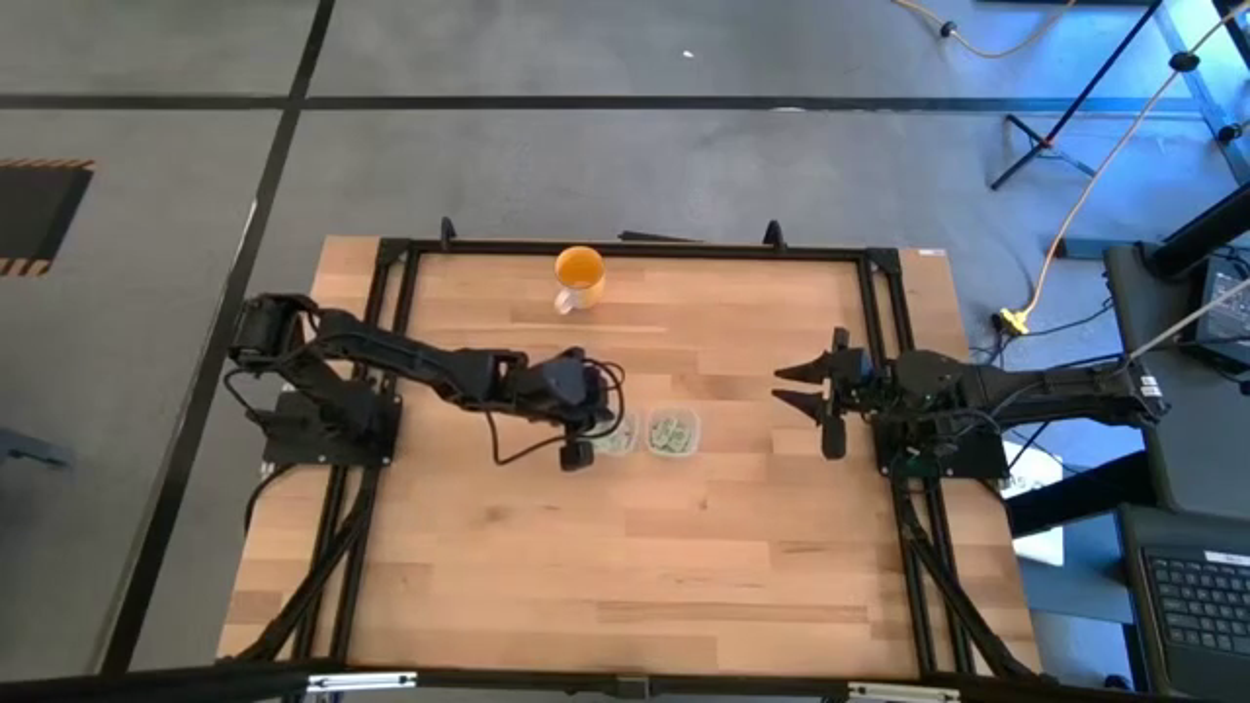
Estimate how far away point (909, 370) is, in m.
0.761
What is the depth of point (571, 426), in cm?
90.6
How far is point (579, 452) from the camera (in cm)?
87.3
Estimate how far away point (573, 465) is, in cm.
88.0
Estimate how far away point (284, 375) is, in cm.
77.4
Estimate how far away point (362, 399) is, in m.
0.910
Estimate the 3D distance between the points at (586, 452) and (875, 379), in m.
0.407
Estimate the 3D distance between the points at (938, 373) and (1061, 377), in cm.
19.4
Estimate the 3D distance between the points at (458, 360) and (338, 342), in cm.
14.4
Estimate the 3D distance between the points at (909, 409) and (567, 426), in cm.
47.1
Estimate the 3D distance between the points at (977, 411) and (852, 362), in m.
0.171
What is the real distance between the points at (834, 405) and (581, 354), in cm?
36.9
